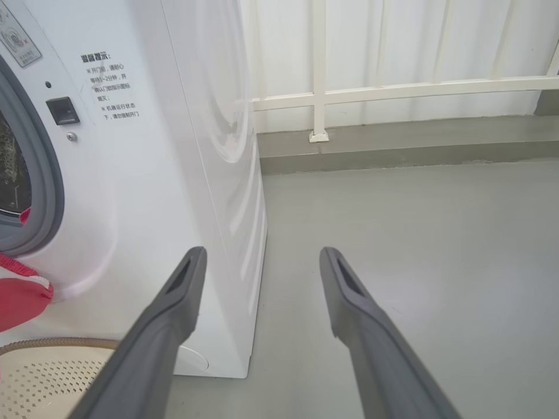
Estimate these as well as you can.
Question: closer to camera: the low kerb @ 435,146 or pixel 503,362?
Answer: Pixel 503,362

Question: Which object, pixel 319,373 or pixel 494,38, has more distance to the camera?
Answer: Pixel 494,38

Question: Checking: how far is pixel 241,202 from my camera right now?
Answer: Approx. 0.465 m

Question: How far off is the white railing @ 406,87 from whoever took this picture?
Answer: Approx. 1.059 m

